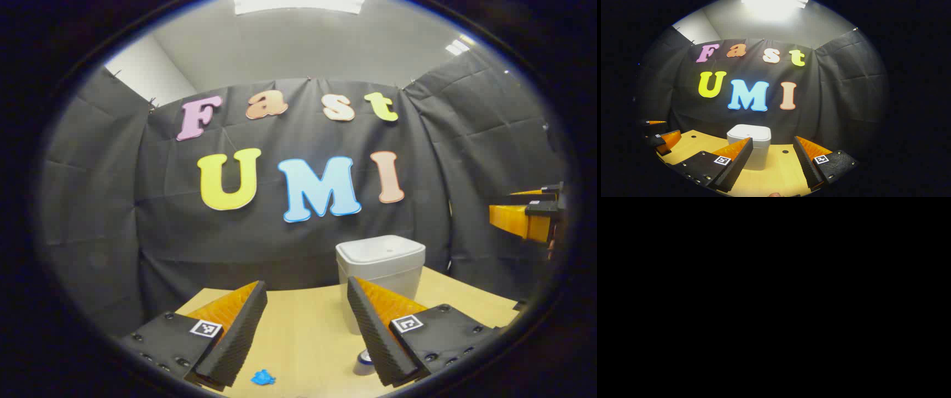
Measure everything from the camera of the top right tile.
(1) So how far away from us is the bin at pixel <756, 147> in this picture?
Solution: Around 328 millimetres.
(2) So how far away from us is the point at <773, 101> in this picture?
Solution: Around 801 millimetres.
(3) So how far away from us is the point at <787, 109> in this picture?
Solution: Around 827 millimetres.
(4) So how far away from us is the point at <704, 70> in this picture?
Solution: Around 643 millimetres.
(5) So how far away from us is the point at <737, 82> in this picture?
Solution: Around 729 millimetres.
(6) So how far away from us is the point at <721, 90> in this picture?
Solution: Around 697 millimetres.
